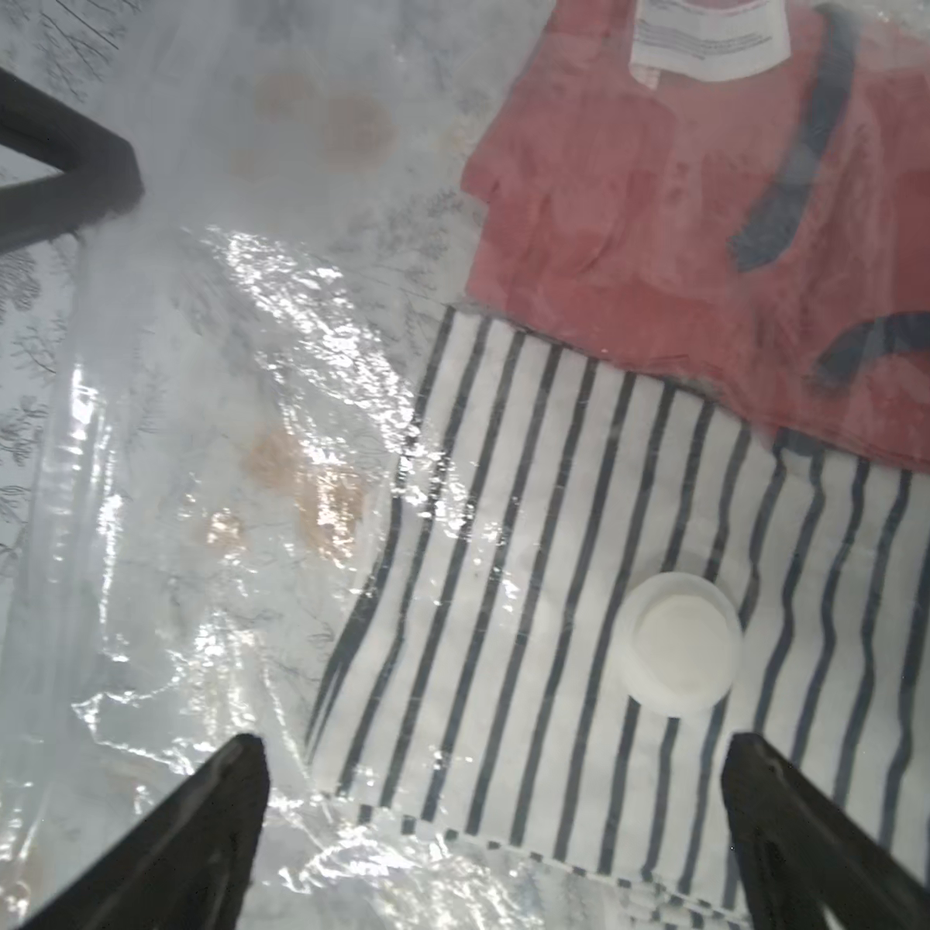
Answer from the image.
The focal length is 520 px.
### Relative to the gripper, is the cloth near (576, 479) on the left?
no

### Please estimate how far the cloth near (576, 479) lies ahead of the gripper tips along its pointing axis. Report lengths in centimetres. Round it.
about 15cm

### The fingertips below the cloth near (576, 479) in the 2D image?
yes

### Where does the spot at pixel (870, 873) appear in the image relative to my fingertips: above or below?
below

